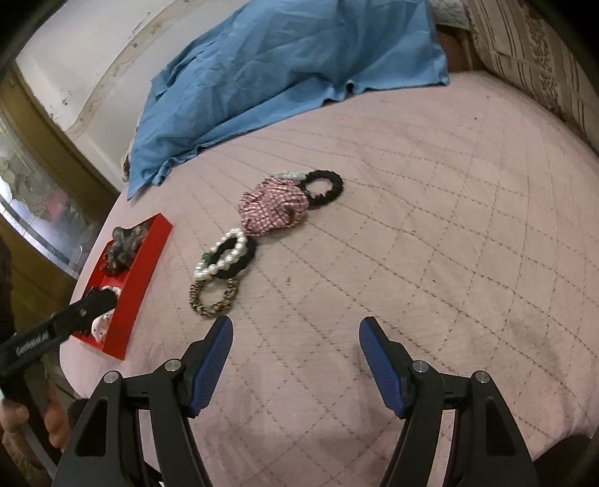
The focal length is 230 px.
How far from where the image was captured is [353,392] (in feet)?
0.40

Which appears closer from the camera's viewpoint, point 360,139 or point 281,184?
point 281,184

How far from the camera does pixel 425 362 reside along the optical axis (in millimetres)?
71

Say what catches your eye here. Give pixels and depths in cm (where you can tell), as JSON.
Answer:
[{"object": "black ring band", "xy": [324, 187]}, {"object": "pearl bracelet", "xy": [225, 255]}, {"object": "pink checked scrunchie", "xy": [275, 208], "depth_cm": 21.1}, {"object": "tray", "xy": [142, 270], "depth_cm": 28.0}, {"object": "leopard band", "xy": [213, 298]}]

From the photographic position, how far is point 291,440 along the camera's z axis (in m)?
0.11

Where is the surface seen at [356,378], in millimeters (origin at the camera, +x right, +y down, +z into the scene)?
(38, 74, 125)

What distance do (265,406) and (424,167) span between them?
0.26m

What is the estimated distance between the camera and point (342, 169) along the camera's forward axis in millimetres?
247

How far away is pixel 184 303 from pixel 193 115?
1.651 feet

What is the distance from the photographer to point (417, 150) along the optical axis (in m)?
0.21

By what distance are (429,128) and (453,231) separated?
171mm

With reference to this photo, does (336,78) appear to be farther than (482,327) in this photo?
Yes

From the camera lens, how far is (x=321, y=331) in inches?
6.06

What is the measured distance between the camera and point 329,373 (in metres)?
0.13

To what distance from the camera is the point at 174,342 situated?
203mm

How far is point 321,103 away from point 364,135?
0.622 ft

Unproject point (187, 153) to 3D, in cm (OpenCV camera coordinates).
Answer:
(-31.5, -30.5, 57.0)
